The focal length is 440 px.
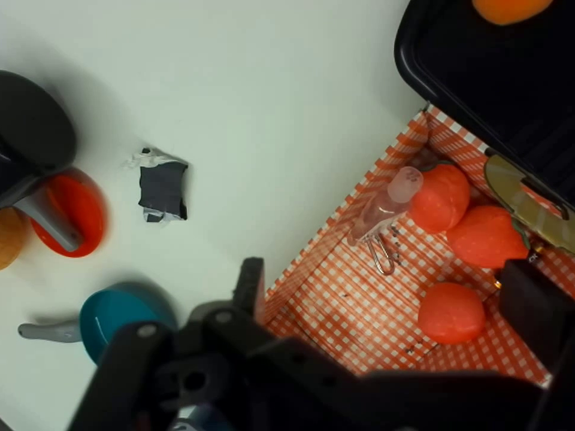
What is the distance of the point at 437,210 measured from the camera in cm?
32.8

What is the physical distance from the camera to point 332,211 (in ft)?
1.34

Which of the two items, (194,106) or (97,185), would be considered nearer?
(194,106)

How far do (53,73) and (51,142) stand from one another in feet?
0.26

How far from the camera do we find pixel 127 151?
461mm

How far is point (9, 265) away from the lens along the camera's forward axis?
0.52m

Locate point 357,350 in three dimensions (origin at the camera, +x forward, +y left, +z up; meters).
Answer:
(0.446, -0.071, -0.138)

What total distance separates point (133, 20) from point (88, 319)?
0.34 metres

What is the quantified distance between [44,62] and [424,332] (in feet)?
1.51

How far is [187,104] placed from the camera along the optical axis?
424 mm

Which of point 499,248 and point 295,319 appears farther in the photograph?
point 295,319

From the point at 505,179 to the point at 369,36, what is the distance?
176 mm

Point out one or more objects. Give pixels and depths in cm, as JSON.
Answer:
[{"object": "metal clip", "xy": [387, 269], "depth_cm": 40.9}]

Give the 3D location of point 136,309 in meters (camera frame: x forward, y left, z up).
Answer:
(0.513, 0.175, -0.110)

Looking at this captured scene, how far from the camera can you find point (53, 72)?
459mm

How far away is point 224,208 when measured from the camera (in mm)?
443

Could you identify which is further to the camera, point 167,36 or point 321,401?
point 167,36

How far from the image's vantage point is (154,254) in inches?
19.20
